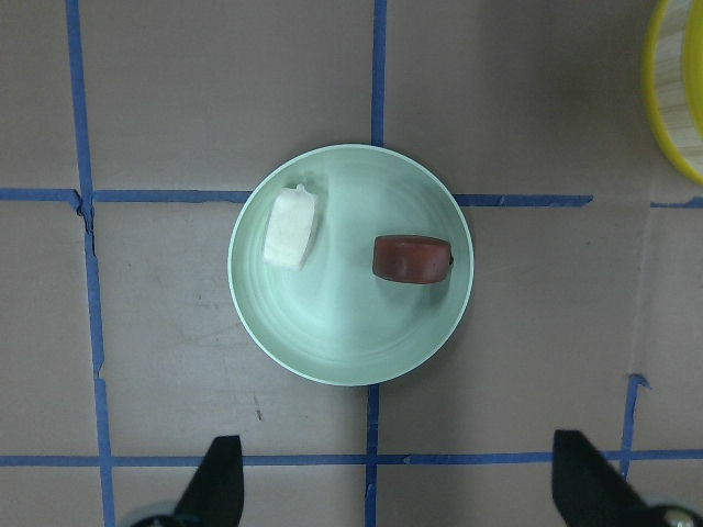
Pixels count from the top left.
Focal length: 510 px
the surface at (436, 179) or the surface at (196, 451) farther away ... The surface at (196, 451).
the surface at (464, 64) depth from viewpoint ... 41.5cm.
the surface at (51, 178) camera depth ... 41.7cm.
